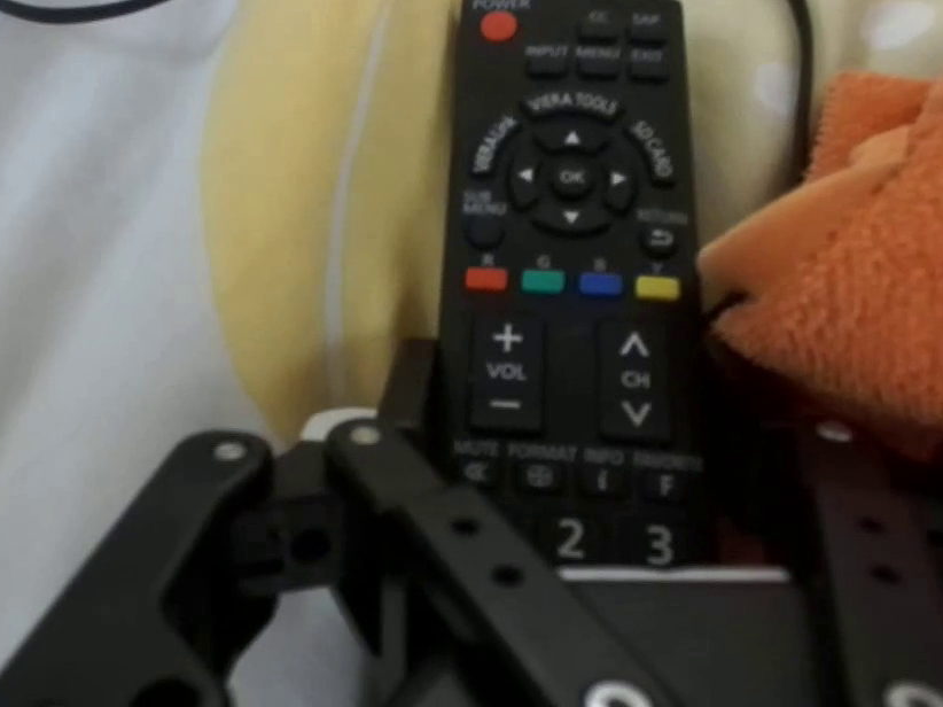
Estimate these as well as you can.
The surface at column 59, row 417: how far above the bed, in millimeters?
0mm

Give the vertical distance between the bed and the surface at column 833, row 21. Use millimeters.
0mm

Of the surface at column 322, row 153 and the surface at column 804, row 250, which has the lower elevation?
the surface at column 322, row 153

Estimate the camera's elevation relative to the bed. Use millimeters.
159mm

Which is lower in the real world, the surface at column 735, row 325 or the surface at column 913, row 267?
the surface at column 735, row 325

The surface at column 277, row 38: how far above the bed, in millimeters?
18mm

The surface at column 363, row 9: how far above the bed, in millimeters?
16mm

